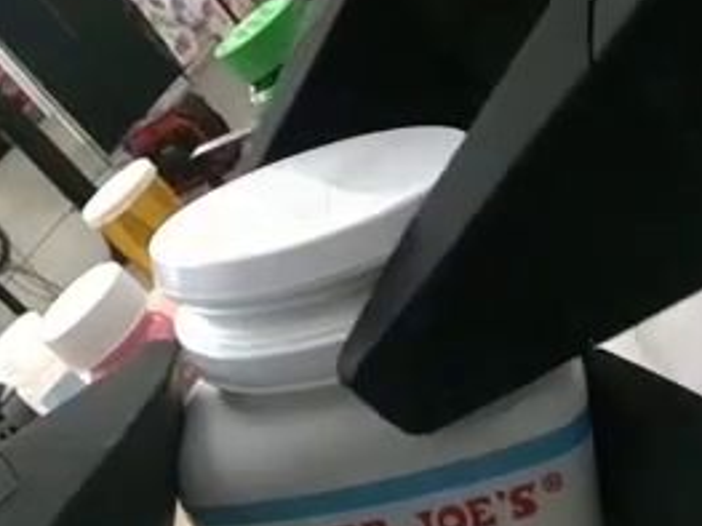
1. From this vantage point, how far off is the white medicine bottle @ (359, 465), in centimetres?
8.7 cm
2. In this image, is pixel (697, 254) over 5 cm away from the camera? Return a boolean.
true
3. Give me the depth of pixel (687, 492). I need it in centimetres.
8.0 cm
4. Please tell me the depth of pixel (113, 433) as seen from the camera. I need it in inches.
3.1 in
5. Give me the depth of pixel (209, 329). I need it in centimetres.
9.0 cm
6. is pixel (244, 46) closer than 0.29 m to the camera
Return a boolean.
false
